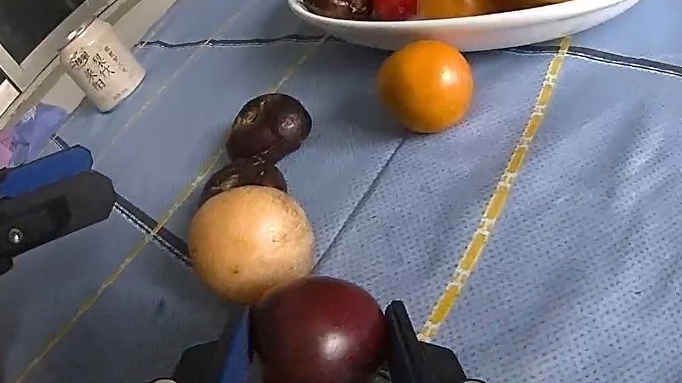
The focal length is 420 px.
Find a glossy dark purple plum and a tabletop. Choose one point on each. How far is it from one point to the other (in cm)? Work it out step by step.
Glossy dark purple plum: pixel (322, 342), depth ~ 10.2 cm
Tabletop: pixel (623, 234), depth ~ 11.0 cm
Difference across the image ~ 10.2 cm
Depth difference = 11.0 - 10.2 = 0.8 cm
Distance = sqrt(difference across the image**2 + depth difference**2) = sqrt(10.2**2 + 0.8**2) = 10.2 cm
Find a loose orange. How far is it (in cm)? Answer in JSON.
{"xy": [425, 85], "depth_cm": 14.9}
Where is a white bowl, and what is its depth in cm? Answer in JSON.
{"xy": [555, 17], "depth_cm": 13.5}
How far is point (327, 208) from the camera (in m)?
0.173
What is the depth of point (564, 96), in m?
0.152
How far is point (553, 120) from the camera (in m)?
0.148
